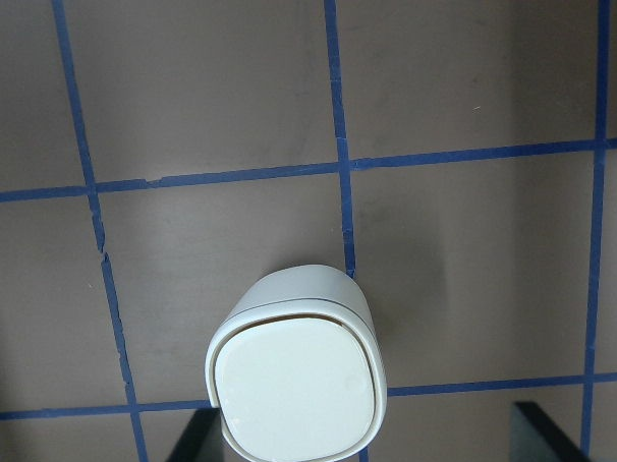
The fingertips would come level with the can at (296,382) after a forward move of 17.7 cm.
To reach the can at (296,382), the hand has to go left.
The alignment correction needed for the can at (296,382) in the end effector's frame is 3.5 cm to the left and 5.8 cm down.
